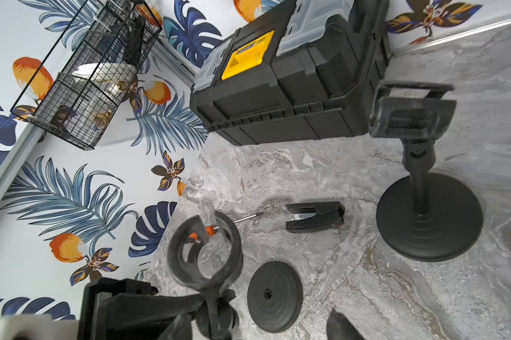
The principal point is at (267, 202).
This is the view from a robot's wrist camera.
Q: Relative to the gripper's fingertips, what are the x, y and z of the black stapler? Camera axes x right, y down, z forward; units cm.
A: (8.8, -2.0, 29.5)
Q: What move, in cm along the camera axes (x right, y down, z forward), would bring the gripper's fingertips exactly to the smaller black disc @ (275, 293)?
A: (2.2, 10.1, 29.4)
